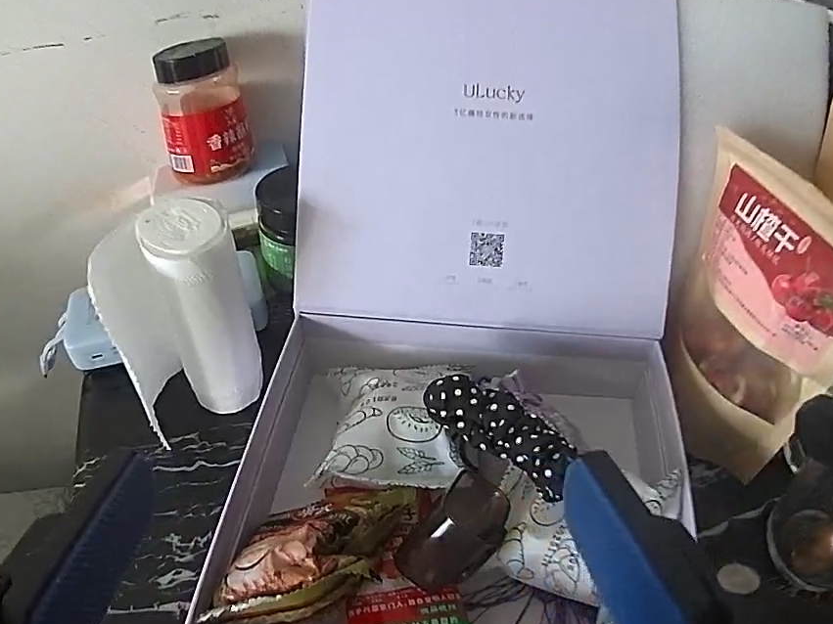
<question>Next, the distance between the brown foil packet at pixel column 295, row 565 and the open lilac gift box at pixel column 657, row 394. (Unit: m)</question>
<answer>0.224 meters</answer>
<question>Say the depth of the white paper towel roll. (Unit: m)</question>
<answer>0.331 meters</answer>
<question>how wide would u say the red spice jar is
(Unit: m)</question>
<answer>0.068 meters</answer>
